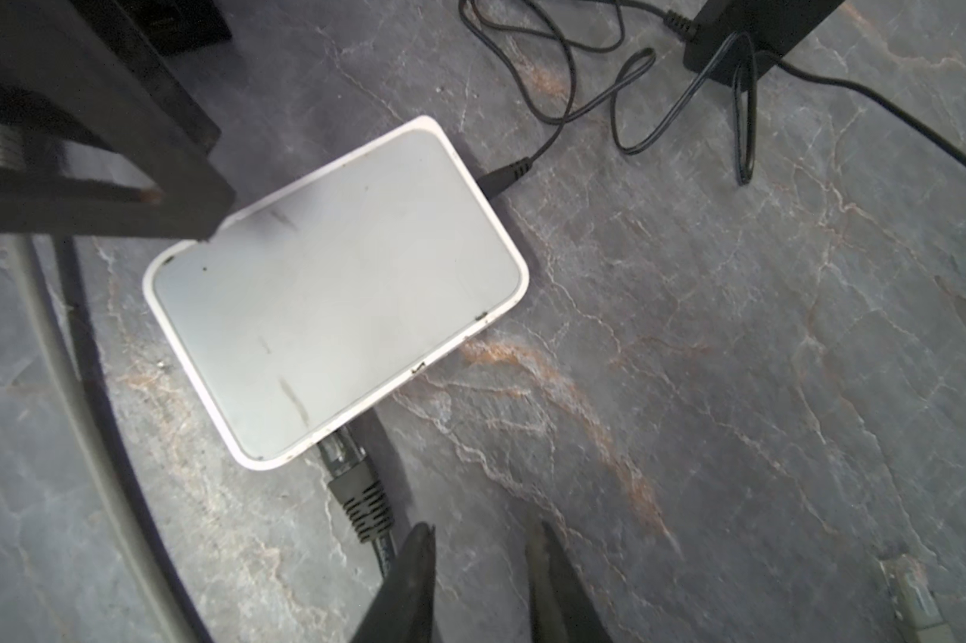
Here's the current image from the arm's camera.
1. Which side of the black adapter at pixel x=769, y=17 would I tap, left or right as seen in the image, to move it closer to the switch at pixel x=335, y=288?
Right.
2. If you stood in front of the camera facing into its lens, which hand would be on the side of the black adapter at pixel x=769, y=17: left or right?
Left.
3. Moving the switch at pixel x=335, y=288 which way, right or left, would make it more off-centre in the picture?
Left.
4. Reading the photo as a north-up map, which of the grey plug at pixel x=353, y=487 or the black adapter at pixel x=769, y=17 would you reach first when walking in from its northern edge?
The black adapter.
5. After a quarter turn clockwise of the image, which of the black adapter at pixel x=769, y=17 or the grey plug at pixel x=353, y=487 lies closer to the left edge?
The grey plug.
